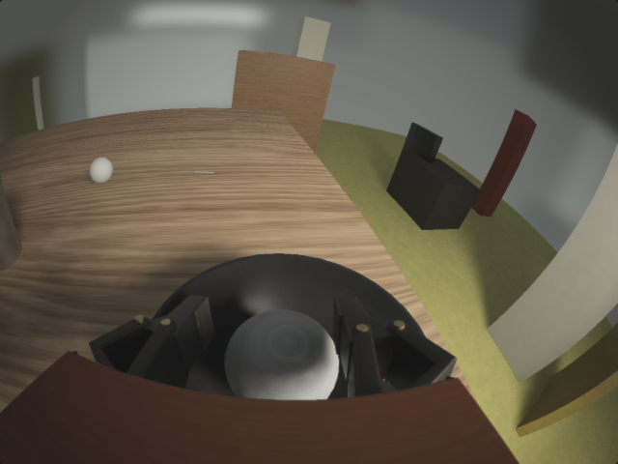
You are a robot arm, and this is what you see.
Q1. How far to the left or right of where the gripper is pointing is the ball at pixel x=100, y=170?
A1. 29.6 cm to the left

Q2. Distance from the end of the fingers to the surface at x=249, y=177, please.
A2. 29.8 cm

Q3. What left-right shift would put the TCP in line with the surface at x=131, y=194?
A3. 23.3 cm to the left

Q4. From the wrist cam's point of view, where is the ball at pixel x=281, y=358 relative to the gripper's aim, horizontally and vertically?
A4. 0.7 cm to the right, 0.9 cm down

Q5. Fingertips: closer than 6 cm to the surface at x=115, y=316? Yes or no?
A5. no

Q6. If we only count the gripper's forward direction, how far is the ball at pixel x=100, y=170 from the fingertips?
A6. 17.5 cm

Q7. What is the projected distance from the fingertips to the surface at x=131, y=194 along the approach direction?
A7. 18.2 cm

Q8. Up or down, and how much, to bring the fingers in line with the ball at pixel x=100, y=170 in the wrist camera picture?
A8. 11.0 cm up

